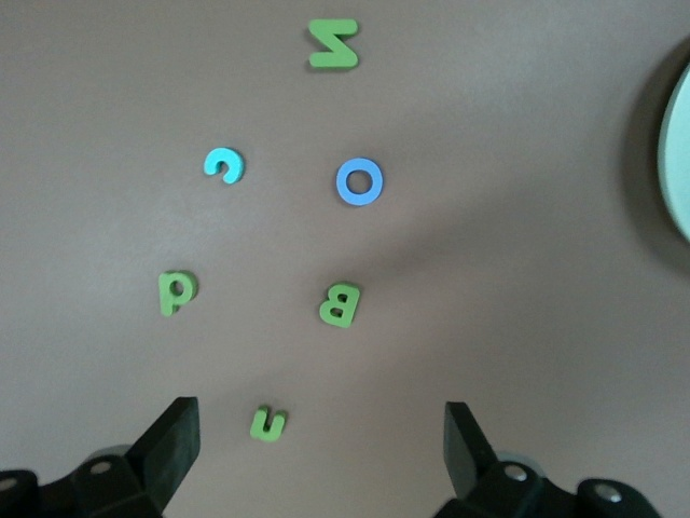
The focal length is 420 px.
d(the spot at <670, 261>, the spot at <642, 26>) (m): 0.17
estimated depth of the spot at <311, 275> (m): 0.31
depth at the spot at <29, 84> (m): 0.28
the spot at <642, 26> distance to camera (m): 0.29
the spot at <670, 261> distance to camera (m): 0.32
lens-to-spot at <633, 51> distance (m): 0.29
